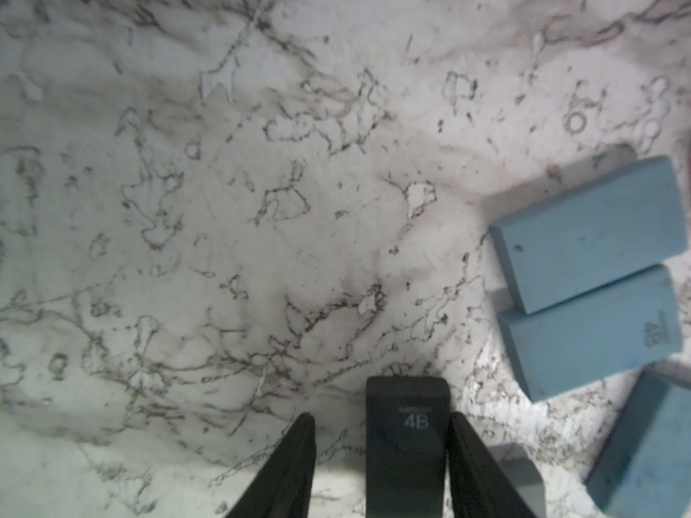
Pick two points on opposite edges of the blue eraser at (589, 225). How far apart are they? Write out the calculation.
Real size ≈ 2.6 cm
Opposite edges: (575, 189), (612, 280)
Size in the image = √((612 - 575)² + (280 - 189)²) = 98 px
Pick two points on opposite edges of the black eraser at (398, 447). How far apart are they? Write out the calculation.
Real size ≈ 2.3 cm
Opposite edges: (366, 447), (446, 447)
Size in the image = 446 - 366 = 80 px
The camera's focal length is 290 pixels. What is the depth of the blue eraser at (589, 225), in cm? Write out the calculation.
Distance = focal length × real size / size in the image = 290 × 2.6 / 98 = 7.7 cm
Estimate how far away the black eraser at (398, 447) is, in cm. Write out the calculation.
Distance = focal length × real size / size in the image = 290 × 2.3 / 80 = 8.3 cm
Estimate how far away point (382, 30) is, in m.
0.074
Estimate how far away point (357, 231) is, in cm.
8.3
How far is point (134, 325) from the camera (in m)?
0.090
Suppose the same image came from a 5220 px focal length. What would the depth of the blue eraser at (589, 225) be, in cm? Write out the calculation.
Distance = focal length × real size / size in the image = 5220 × 2.6 / 98 = 138.5 cm
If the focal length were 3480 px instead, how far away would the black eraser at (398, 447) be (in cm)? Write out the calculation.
Distance = focal length × real size / size in the image = 3480 × 2.3 / 80 = 100.0 cm
